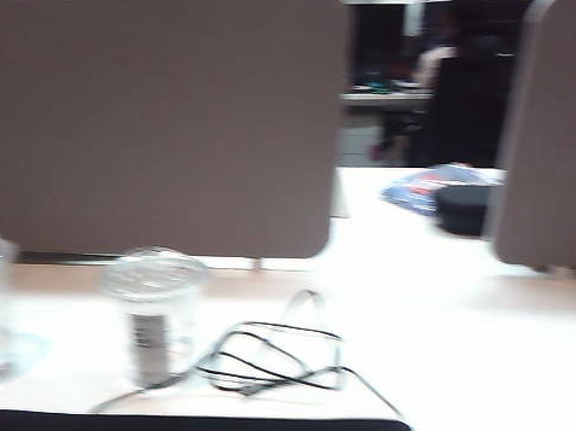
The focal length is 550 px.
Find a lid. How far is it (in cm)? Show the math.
Position in the image: (151, 274)
Opposite edges: (104, 274), (205, 274)
Size in the image = 205 - 104 = 101 px
Real size ≈ 8.7 cm
Depth = focal length · real size / size in the image = 550 · 8.7 / 101 = 47.4 cm
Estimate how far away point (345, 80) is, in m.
0.64
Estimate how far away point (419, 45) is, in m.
3.94
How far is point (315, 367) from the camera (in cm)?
53.2
